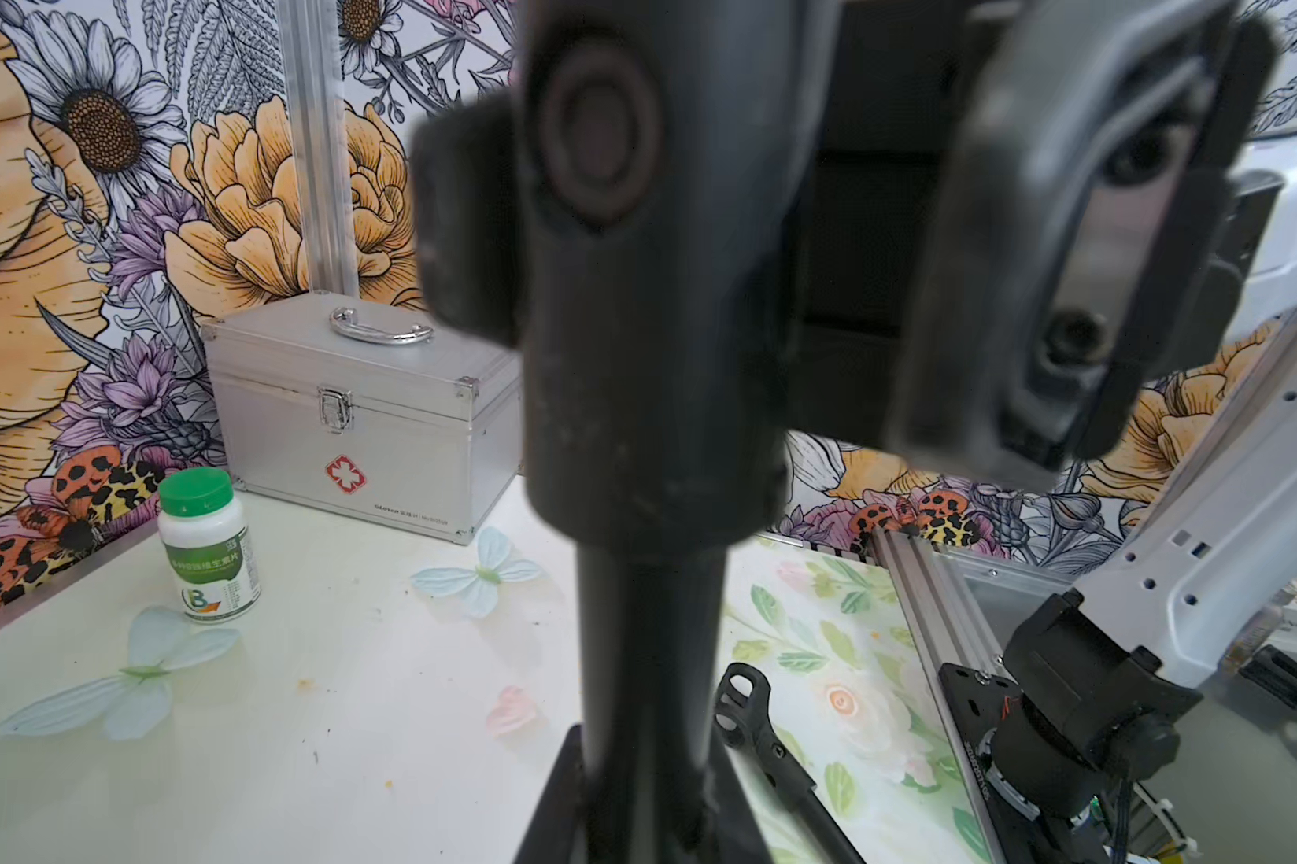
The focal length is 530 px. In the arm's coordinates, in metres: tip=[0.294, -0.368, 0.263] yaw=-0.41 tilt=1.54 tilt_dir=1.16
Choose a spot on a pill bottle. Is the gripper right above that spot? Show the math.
Pill bottle: pixel (207, 547)
Where the gripper would land: below the image
Gap right in the image ~ -0.284 m
Gap up in the image ~ 0.245 m
Image right, in the arm's axes = (cos(yaw), sin(yaw)) = (cos(-0.41), sin(-0.41)) = (0.917, -0.399)
Image up, in the arm's axes = (-sin(yaw), cos(yaw)) = (0.399, 0.917)
Move = gap right * image right + gap up * image up = -0.284 * (0.917, -0.399) + 0.245 * (0.399, 0.917) = (-0.163, 0.338) m
Goal = tip + move = (0.294, -0.368) + (-0.163, 0.338) = (0.131, -0.030) m
Length of the move = sqrt((-0.163)**2 + 0.338**2) = 0.375 m
Lined up (within 0.02 m)? 0.375 >= 0.02, so no
